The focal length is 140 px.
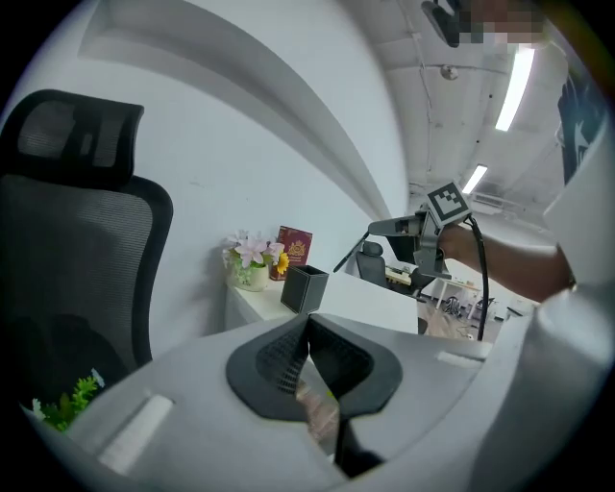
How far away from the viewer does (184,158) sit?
0.295 metres

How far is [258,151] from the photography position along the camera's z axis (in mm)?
461

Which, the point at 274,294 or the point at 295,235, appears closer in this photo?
the point at 274,294

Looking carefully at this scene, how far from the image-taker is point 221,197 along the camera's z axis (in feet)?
1.345

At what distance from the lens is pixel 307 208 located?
0.737 meters

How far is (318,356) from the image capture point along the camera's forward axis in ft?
0.295

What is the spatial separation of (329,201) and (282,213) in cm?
37.1

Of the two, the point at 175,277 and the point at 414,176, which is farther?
the point at 414,176

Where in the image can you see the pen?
[346, 255]

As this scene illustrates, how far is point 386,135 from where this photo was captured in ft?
3.680

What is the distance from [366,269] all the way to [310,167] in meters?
1.059

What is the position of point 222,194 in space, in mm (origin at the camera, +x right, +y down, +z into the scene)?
(-269, -156, 410)

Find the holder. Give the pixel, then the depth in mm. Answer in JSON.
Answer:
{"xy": [305, 287], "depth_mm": 355}

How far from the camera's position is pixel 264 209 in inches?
21.41

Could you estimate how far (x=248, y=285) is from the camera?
0.418 meters

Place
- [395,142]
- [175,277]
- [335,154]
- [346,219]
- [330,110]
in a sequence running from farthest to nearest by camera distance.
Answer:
[395,142] > [346,219] > [335,154] > [330,110] > [175,277]

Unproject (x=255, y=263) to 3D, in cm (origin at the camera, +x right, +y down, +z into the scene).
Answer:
(-15.8, 6.2, 42.4)

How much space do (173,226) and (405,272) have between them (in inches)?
87.06

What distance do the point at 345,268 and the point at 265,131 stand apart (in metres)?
1.221
